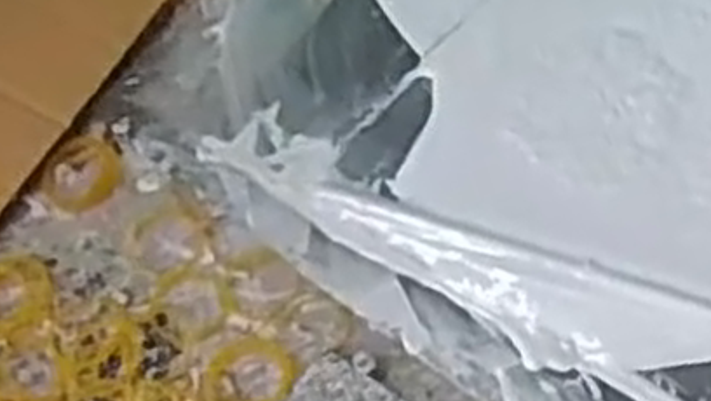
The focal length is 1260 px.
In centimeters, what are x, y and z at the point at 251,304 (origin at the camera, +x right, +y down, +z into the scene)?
(-3.7, 3.8, 47.5)

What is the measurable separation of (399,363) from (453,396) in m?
0.023

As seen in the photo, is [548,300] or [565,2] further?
[565,2]

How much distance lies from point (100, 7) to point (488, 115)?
0.561 feet

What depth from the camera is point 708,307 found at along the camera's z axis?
42.8 cm

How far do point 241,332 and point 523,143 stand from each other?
4.85 inches

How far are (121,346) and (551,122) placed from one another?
0.176 m

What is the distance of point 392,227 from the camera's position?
466 millimetres

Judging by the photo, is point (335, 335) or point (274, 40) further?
point (274, 40)

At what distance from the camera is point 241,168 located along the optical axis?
49.0 cm

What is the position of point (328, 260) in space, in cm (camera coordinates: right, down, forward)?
(-0.9, 2.2, 46.8)

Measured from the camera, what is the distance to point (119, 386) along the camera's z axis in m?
0.469

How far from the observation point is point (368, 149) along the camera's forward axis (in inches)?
19.05

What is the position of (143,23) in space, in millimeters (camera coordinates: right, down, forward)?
(-86, -73, 528)

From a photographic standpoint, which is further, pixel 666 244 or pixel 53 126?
pixel 53 126

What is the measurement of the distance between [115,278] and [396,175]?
111 millimetres

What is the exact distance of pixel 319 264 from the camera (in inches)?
18.45

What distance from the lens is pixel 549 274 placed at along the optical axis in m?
0.443

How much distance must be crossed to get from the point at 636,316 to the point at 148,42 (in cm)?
22.7

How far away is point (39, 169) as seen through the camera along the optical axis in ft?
1.674

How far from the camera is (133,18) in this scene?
529mm
